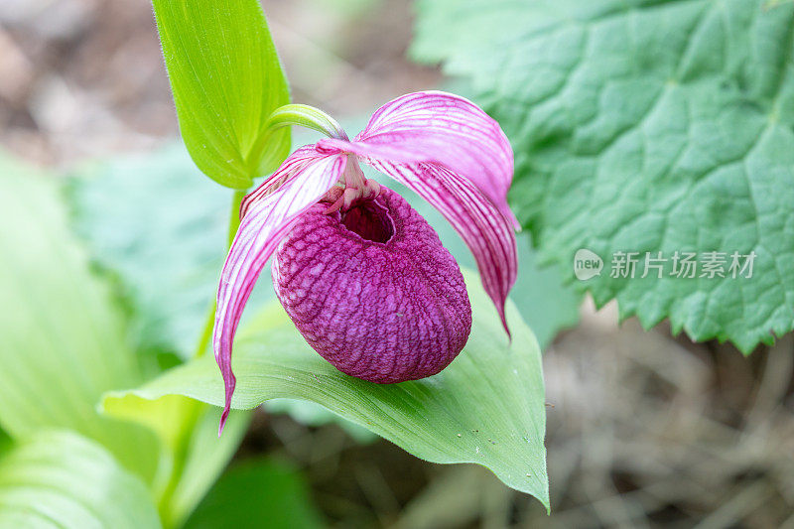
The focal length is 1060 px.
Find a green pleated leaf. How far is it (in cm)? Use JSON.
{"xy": [406, 410], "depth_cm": 21.3}
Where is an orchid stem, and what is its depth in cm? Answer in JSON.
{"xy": [195, 405], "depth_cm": 27.3}
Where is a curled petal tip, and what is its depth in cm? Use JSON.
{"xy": [264, 242], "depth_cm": 19.9}
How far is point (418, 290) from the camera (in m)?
0.206
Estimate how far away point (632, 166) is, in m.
0.281
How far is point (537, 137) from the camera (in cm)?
29.1
